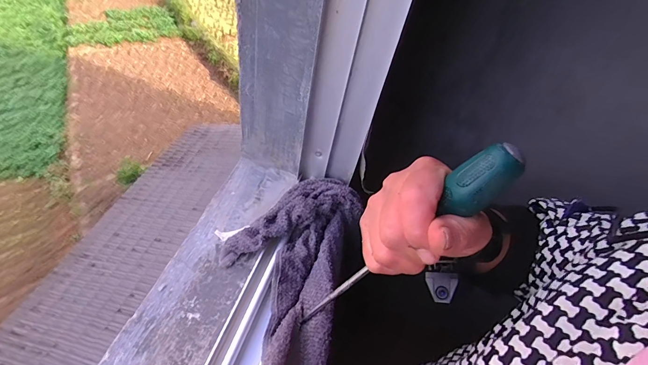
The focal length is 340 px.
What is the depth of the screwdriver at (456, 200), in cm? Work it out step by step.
Edge pixels: (300, 324), (523, 156)
Physical size across the view: about 21.8 cm
Size in pixels = sqrt((523 - 300)^2 + (324 - 156)^2) = 279 px
Distance = focal length * physical size / size in pixels = 340 * 21.8 / 279 = 26.6 cm
